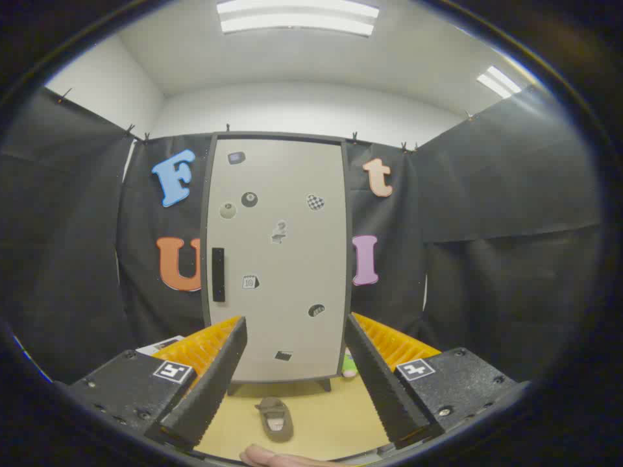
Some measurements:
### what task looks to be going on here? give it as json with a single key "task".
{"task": "probably picking up the shoe and putting it in the cabinet"}

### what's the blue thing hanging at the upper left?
a letter f

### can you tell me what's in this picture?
a fisheye view past two gripper jaws shows a pale cabinet with stickers and a dark handle, a brown shoe in front of it, and colourful letters on black curtains around it.

### need distance the surface at (226, 160) to the black vertical handle seen at (219, 274)
Measure in m. Digits only.
0.300

### Given the tall pale shoe cabinet seen at (276, 260) and the surface at (198, 294), return the one closer to the camera.
tall pale shoe cabinet seen at (276, 260)

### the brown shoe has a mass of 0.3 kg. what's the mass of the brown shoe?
the brown shoe has a mass of 0.3 kg.

